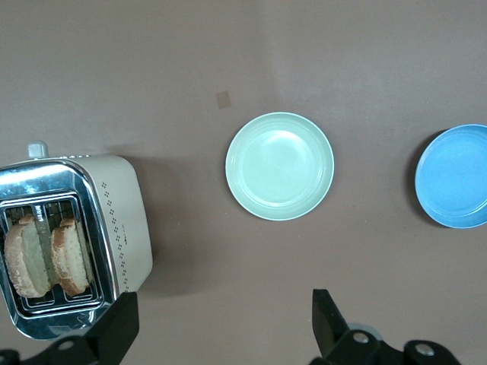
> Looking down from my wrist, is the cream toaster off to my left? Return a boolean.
true
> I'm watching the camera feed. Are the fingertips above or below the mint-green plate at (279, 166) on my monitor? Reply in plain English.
The fingertips appear below the mint-green plate at (279, 166) in the photo.
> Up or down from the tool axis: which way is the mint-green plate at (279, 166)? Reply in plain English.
It's up.
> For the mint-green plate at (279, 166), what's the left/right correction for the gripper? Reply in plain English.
7.3 cm to the right, roughly.
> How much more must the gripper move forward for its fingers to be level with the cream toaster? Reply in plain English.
It's 28.6 cm.
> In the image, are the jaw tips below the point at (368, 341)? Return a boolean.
False.
